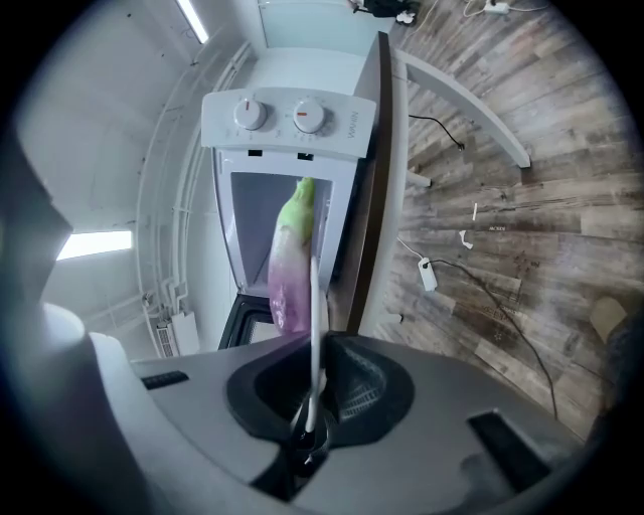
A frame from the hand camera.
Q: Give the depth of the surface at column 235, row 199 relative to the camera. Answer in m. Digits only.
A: 0.247
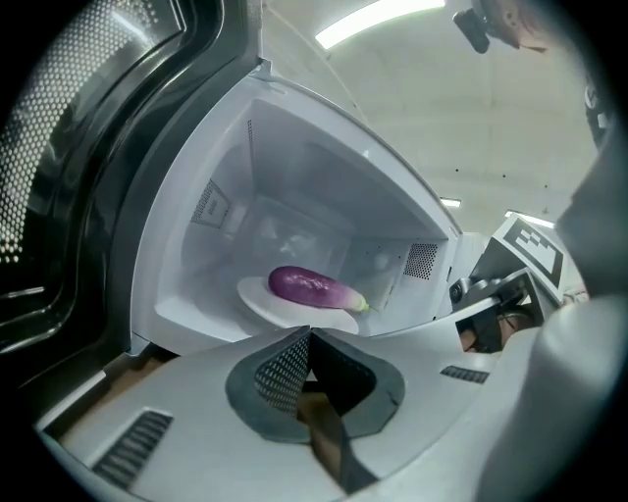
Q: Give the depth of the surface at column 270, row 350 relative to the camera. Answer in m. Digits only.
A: 0.067
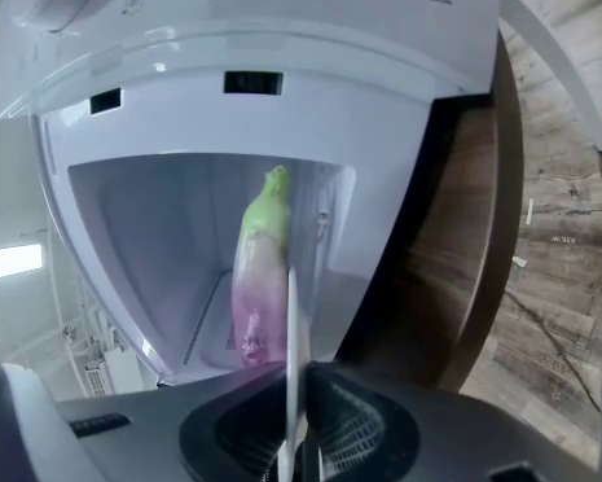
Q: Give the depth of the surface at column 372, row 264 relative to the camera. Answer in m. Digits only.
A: 0.118
